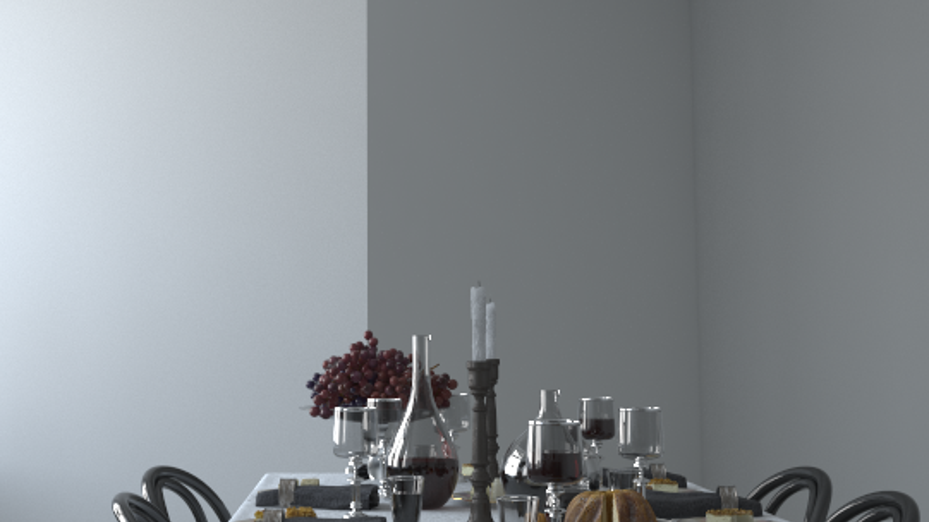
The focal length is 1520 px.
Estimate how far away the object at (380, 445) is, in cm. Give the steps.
Edge pixels: (392, 398), (382, 497)
True size ≈ 21.8 cm
Size in the image = √((392 − 382)² + (497 − 398)²) = 100 px
Depth = focal length × true size ÷ size in the image = 1520 × 21.8 ÷ 100 = 331.4 cm
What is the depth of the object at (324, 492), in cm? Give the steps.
Edge pixels: (257, 492), (379, 498)
True size ≈ 24.8 cm
Size in the image = √((379 − 257)² + (498 − 492)²) = 122 px
Depth = focal length × true size ÷ size in the image = 1520 × 24.8 ÷ 122 = 309.0 cm
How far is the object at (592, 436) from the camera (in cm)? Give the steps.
Edge pixels: (598, 397), (598, 488)
True size ≈ 20.2 cm
Size in the image = 488 − 397 = 91 px
Depth = focal length × true size ÷ size in the image = 1520 × 20.2 ÷ 91 = 337.4 cm
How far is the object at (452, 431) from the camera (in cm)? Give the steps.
Edge pixels: (454, 394), (459, 472)
True size ≈ 19.2 cm
Size in the image = √((459 − 454)² + (472 − 394)²) = 78 px
Depth = focal length × true size ÷ size in the image = 1520 × 19.2 ÷ 78 = 374.2 cm
